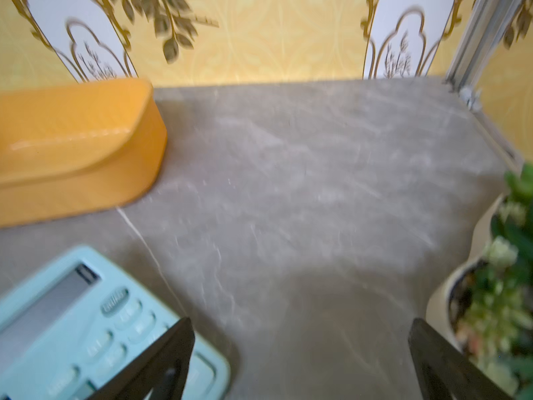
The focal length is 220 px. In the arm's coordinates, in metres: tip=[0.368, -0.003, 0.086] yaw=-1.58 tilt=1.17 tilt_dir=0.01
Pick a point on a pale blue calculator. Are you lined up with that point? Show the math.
Pale blue calculator: pixel (62, 334)
Spot straight below the gripper: (301, 360)
Gap right in the picture: about -0.154 m
Gap up in the picture: about 0.009 m
Picture right, in the arm's axes = (cos(yaw), sin(yaw)) = (cos(-1.58), sin(-1.58)) = (-0.009, -1.000)
Picture up, in the arm's axes = (-sin(yaw), cos(yaw)) = (1.000, -0.009)
Move = gap right * picture right + gap up * picture up = -0.154 * (-0.009, -1.000) + 0.009 * (1.000, -0.009) = (0.010, 0.154) m
New position = tip + move = (0.368, -0.003) + (0.010, 0.154) = (0.378, 0.151) m
Distance to move = sqrt(0.010^2 + 0.154^2) = 0.154 m
Lined up (within 0.02 m)? 0.154 >= 0.02, so no
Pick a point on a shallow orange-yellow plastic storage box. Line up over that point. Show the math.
Shallow orange-yellow plastic storage box: pixel (67, 147)
Spot straight below the gripper: (301, 360)
Gap right in the picture: about -0.315 m
Gap up in the picture: about 0.220 m
Picture right, in the arm's axes = (cos(yaw), sin(yaw)) = (cos(-1.58), sin(-1.58)) = (-0.009, -1.000)
Picture up, in the arm's axes = (-sin(yaw), cos(yaw)) = (1.000, -0.009)
Move = gap right * picture right + gap up * picture up = -0.315 * (-0.009, -1.000) + 0.220 * (1.000, -0.009) = (0.223, 0.313) m
New position = tip + move = (0.368, -0.003) + (0.223, 0.313) = (0.591, 0.310) m
Distance to move = sqrt(0.223^2 + 0.313^2) = 0.384 m
Lined up to begin with (within 0.02 m)? 0.384 >= 0.02, so no
